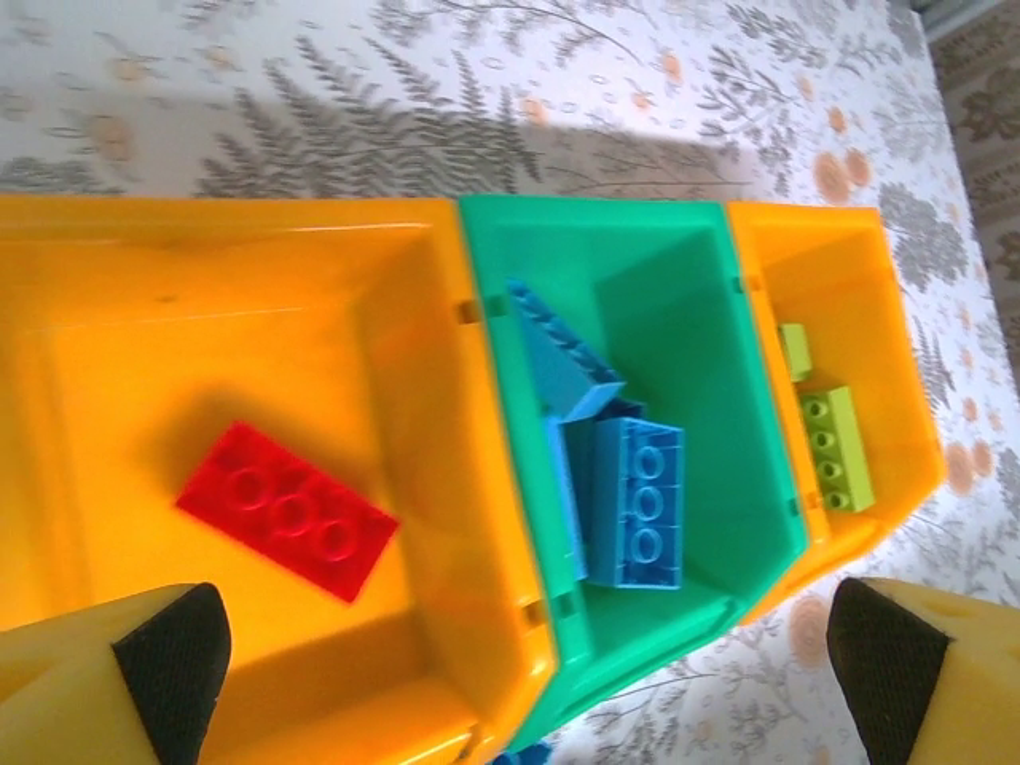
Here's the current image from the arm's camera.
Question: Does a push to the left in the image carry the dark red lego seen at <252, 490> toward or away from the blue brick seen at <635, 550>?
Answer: away from

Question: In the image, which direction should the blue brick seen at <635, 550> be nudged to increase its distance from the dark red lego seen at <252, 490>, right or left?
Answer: right

